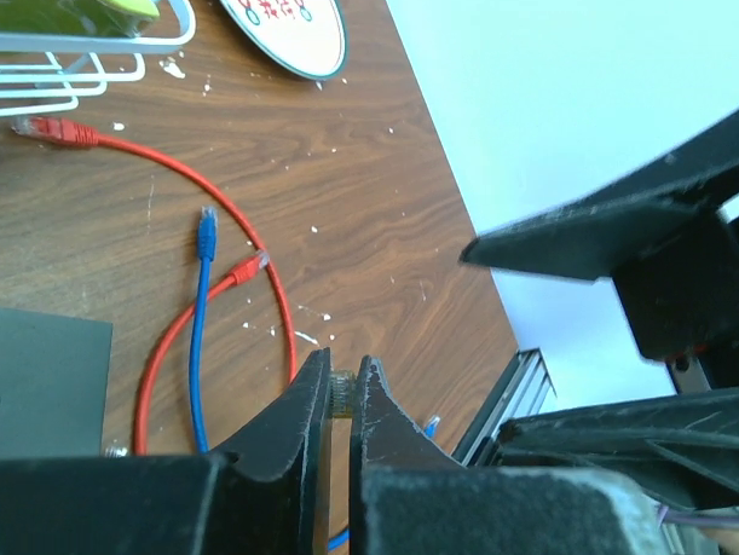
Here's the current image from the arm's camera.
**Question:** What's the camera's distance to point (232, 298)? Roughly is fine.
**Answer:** 35 cm

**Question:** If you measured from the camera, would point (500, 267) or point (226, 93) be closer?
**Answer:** point (500, 267)

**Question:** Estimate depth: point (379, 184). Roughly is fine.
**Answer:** 56 cm

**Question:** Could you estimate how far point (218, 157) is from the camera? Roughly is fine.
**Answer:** 37 cm

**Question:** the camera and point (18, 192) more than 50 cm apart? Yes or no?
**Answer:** no

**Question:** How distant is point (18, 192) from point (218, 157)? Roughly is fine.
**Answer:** 15 cm

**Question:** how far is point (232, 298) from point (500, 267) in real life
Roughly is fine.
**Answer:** 23 cm

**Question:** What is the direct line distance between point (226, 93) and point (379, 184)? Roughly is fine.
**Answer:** 21 cm

